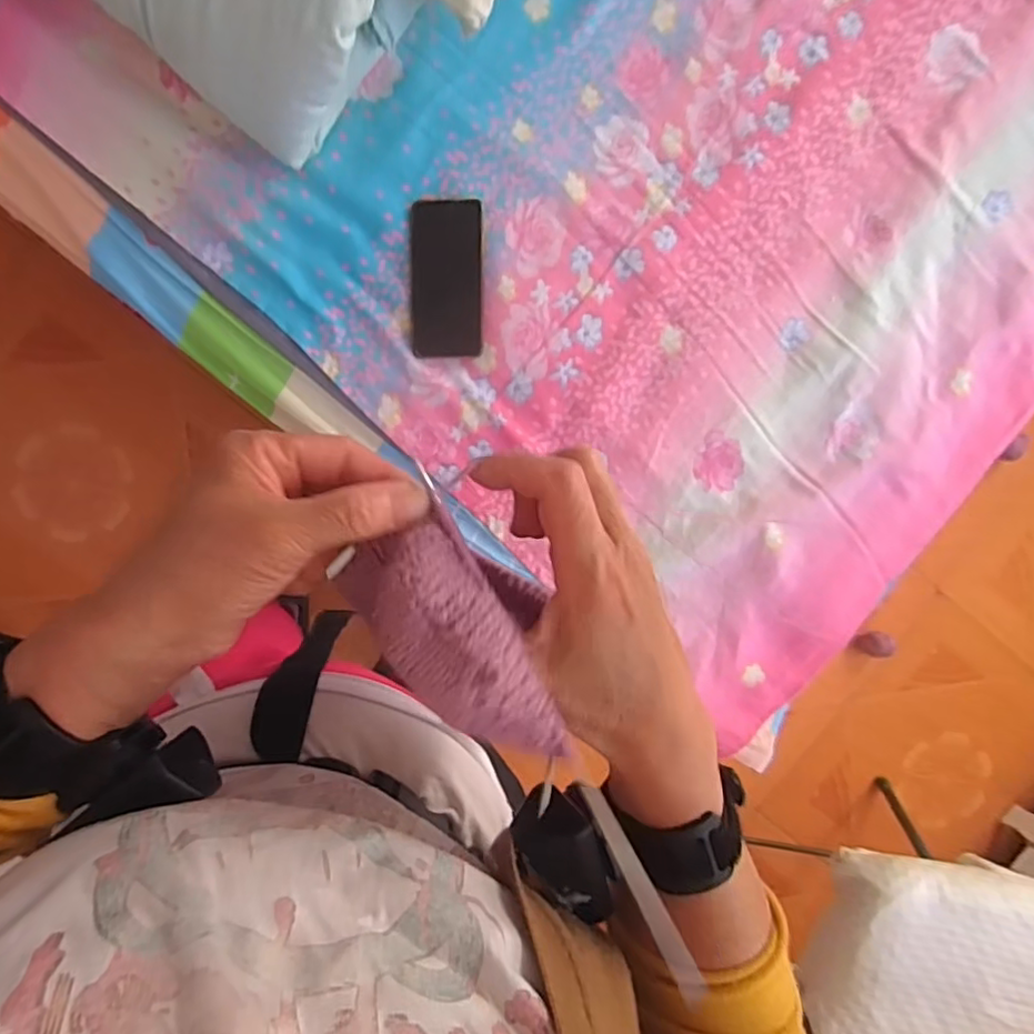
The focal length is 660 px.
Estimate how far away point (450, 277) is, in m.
0.721
